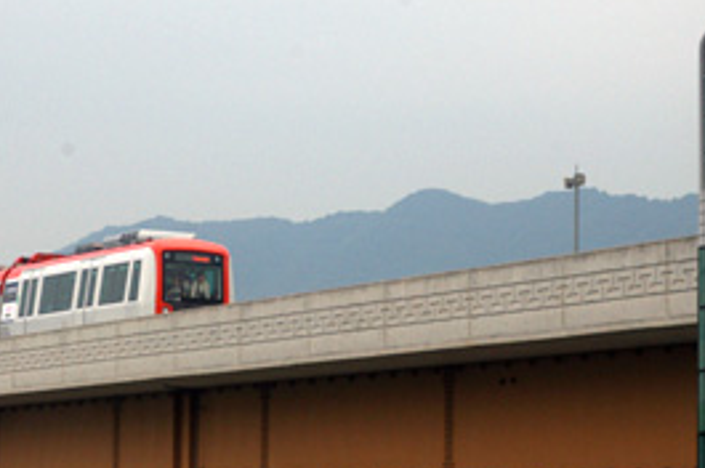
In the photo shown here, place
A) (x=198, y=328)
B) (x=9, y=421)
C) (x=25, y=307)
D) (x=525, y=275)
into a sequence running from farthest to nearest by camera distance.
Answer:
(x=25, y=307) → (x=9, y=421) → (x=198, y=328) → (x=525, y=275)

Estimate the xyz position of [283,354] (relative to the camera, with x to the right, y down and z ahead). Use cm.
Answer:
(-134, 234, 4037)

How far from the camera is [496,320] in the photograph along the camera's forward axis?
115ft

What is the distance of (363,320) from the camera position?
38.4 metres

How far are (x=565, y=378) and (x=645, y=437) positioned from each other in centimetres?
219

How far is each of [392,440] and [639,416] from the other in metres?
6.80

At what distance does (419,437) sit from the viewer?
39619mm

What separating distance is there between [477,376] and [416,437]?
7.02 ft

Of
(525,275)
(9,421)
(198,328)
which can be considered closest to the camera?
(525,275)

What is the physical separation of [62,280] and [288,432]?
20.6 metres

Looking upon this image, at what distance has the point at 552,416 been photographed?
1442 inches

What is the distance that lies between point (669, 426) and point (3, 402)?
22.1 meters

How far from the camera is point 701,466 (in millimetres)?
29500

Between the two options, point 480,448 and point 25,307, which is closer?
point 480,448

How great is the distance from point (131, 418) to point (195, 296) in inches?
451

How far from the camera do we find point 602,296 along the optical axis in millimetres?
33084

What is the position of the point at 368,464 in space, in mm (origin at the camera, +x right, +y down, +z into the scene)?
(311, 4503, 40941)

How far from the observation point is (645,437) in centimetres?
3465

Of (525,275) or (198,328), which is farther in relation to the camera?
(198,328)

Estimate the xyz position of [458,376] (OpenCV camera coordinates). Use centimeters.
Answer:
(196, 263, 3882)

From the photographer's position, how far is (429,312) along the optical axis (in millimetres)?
36595

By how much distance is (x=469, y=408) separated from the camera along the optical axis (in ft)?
126

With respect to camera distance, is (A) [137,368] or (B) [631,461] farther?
(A) [137,368]
